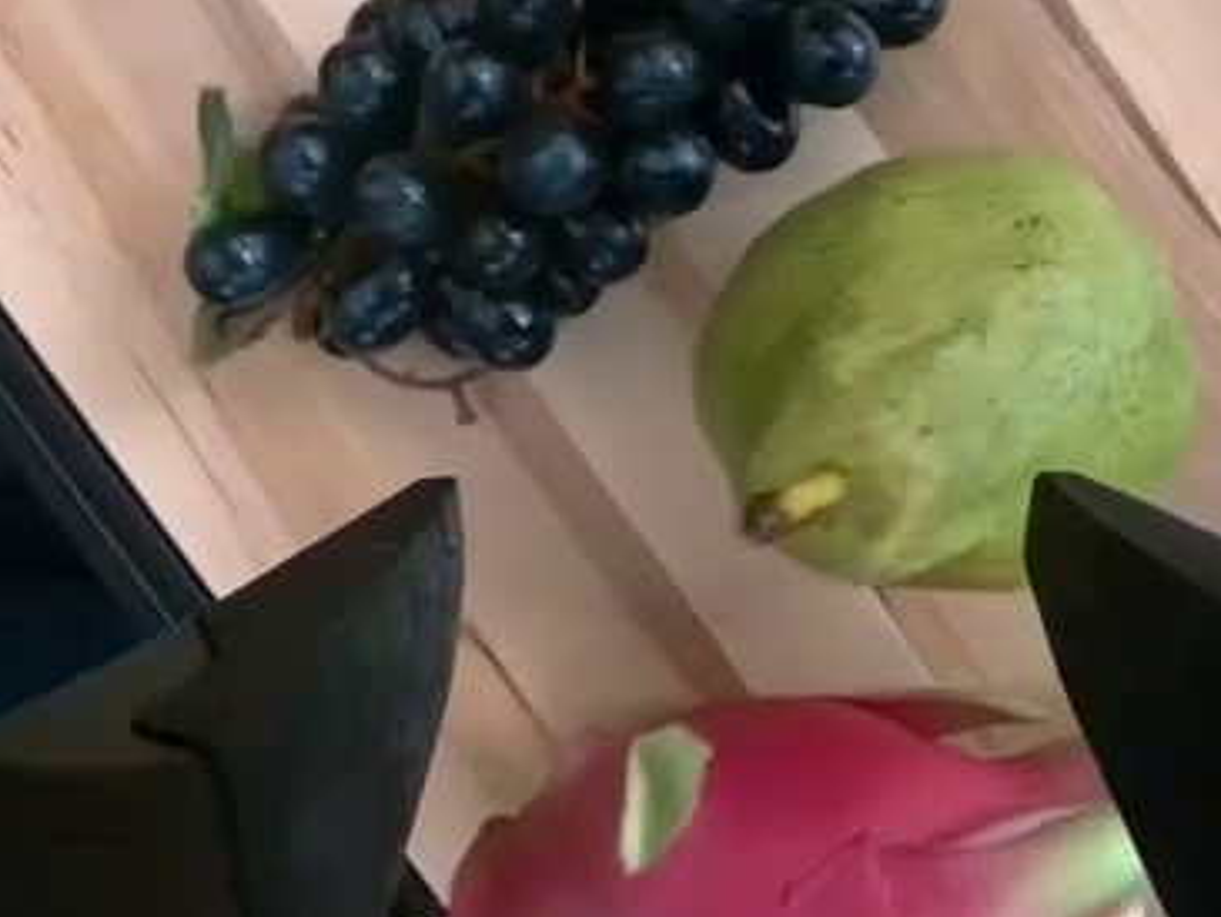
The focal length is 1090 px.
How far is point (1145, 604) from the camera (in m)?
0.084
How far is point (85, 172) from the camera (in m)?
0.243
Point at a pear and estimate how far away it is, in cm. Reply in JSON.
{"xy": [948, 356], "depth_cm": 14.8}
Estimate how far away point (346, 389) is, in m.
0.241
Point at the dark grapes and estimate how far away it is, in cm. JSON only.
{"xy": [556, 81], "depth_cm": 18.9}
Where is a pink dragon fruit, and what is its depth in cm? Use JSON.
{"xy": [791, 818], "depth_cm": 17.4}
